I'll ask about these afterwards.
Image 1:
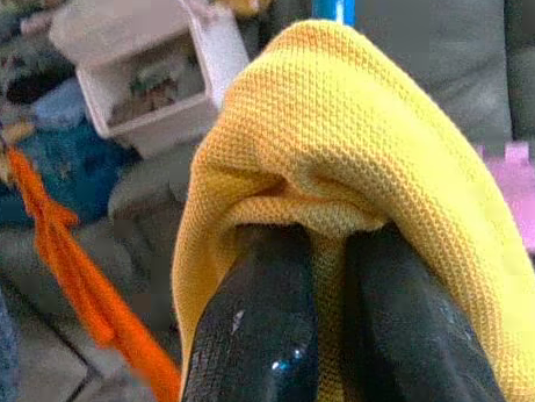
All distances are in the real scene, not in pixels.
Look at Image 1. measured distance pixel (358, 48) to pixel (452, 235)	1.3 inches.
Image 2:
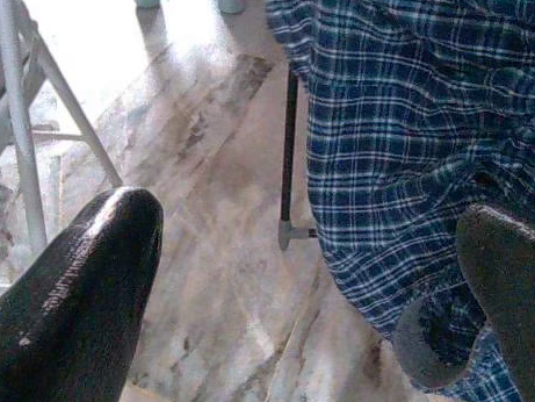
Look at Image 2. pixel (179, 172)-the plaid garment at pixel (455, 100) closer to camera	The plaid garment at pixel (455, 100).
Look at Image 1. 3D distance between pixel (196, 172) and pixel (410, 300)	1.7 inches.
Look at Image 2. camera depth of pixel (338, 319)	29.3 inches.
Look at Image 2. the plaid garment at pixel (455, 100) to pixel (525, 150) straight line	1.8 inches.
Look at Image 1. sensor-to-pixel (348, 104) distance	2.7 inches.
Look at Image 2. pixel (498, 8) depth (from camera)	8.4 inches.
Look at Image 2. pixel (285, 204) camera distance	29.8 inches.
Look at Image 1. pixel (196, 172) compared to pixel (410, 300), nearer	Pixel (410, 300).
